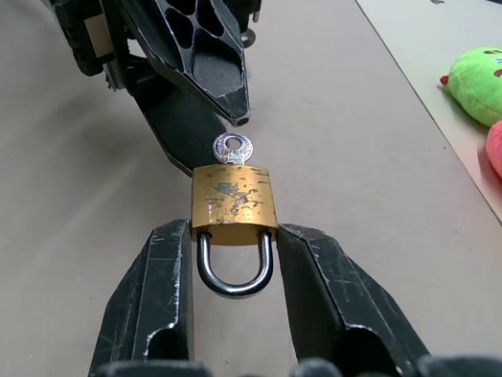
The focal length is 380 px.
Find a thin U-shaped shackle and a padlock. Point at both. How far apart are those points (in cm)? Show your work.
Thin U-shaped shackle: pixel (232, 292), depth ≈ 9.7 cm
Padlock: pixel (234, 208), depth ≈ 10.3 cm
Offset in the image plane ≈ 2.1 cm
Depth offset = 10.3 - 9.7 = 0.6 cm
Total distance = √(offset in the image plane² + depth offset²) = √(2.1² + 0.6²) = 2.2 cm
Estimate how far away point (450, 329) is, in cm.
20.4
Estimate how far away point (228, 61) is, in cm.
11.1
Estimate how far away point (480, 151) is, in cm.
30.5
